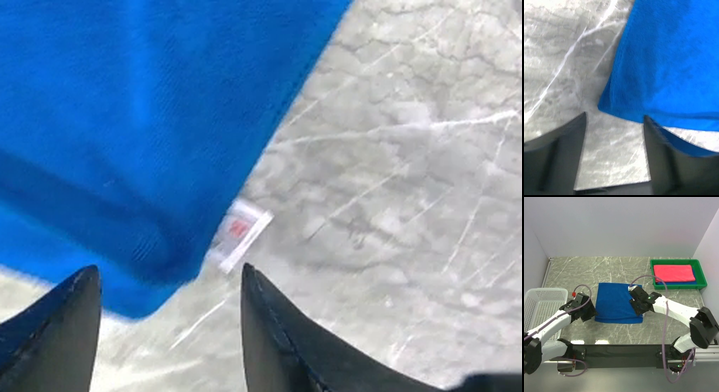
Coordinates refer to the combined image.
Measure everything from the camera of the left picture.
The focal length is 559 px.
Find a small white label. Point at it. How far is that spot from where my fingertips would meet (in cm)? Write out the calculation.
Where the fingertips would meet: pixel (167, 281), depth ≈ 14.9 cm
Small white label: pixel (241, 234), depth ≈ 21.4 cm
Ahead = object depth − fingertip depth = 21.4 − 14.9 = 6.5 cm
Right of the fingertips ≈ 2.6 cm
Down from the fingertips ≈ -1.0 cm
Straight-line distance = √(ahead² + right² + down²) = √(6.5² + 2.6² + (-1.0)²) = 7.1 cm
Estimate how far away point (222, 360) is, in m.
0.24
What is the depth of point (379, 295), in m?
0.23
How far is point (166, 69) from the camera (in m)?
0.18
